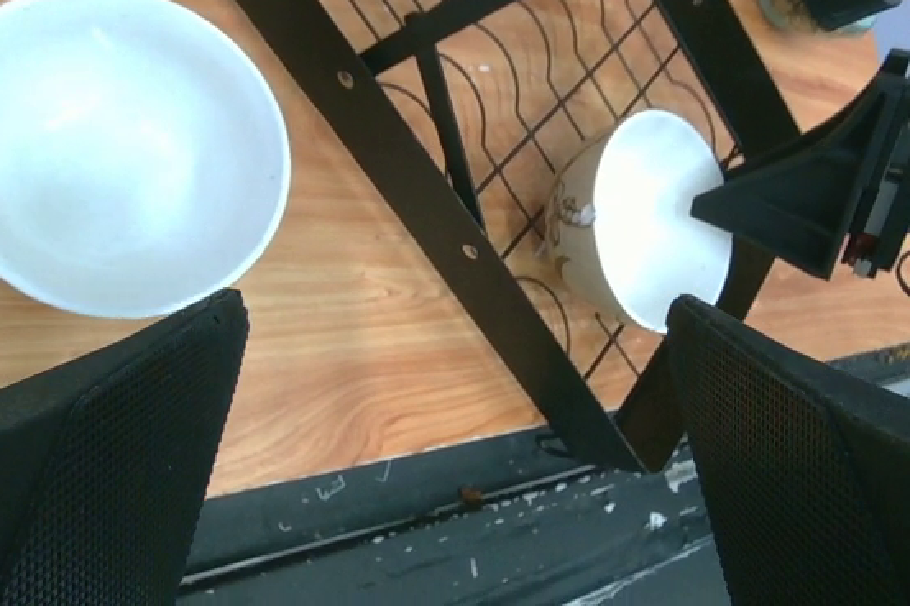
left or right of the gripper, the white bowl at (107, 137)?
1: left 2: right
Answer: 1
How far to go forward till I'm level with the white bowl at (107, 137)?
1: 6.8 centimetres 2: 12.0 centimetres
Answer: 2
